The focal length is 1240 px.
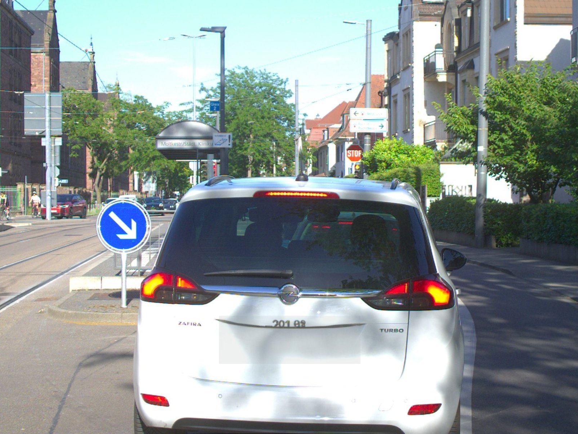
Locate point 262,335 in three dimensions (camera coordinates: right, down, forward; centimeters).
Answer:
(-14, 61, 638)

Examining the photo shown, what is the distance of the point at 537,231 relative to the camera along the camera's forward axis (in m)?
30.6

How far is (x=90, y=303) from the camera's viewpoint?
15.7 metres

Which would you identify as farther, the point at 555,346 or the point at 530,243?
the point at 530,243

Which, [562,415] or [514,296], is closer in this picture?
[562,415]

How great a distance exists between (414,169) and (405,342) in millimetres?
42333

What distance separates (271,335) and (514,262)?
71.8ft

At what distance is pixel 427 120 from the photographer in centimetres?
6695

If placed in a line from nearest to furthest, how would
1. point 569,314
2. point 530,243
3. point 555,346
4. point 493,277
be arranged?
point 555,346 < point 569,314 < point 493,277 < point 530,243

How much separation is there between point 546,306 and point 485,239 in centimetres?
1862

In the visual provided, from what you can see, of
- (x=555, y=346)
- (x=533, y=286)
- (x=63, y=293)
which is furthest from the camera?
(x=533, y=286)

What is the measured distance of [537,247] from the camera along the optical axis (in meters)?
30.6

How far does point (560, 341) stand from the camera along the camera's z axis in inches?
540

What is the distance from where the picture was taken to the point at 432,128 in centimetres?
6689

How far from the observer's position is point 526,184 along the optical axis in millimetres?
37528

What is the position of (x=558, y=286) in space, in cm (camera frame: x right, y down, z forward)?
(470, 121, 2165)

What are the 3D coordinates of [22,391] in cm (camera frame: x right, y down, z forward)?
(-206, 134, 958)

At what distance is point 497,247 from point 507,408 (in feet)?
83.2

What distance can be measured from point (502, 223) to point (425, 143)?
2566 centimetres

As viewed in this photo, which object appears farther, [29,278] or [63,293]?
[29,278]

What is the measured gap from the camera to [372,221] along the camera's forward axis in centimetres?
643

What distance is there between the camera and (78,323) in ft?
47.8

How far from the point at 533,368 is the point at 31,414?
16.2 feet
